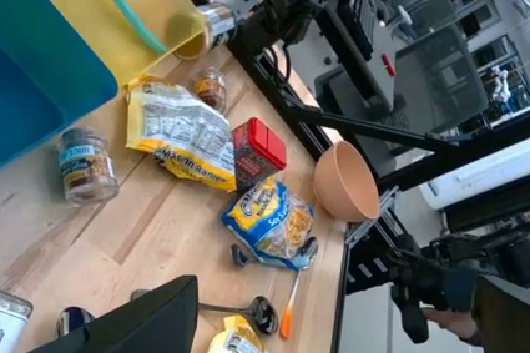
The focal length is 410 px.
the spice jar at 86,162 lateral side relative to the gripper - Left.
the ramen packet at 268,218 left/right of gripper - Left.
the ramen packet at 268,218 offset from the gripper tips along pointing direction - 37.8 cm.
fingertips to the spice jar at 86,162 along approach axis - 22.5 cm.
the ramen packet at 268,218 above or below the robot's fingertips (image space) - Above.
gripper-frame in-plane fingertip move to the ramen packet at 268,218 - 5.2 cm left, 11.4 cm down.
